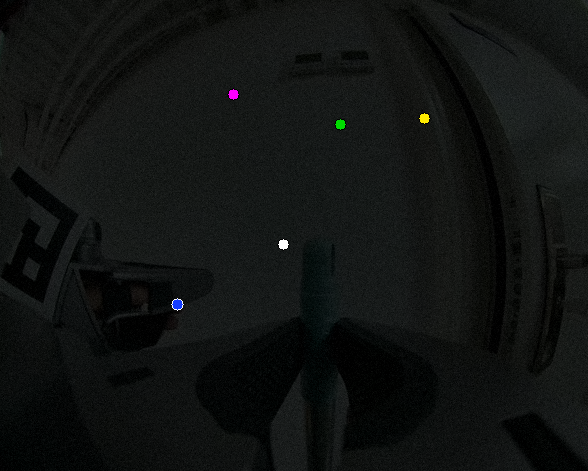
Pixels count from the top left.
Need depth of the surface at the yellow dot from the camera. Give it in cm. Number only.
23.6

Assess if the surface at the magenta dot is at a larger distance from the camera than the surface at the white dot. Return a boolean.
true

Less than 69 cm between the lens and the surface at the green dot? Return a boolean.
true

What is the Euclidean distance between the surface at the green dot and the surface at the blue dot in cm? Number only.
36.1

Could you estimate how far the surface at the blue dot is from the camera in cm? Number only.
13.1

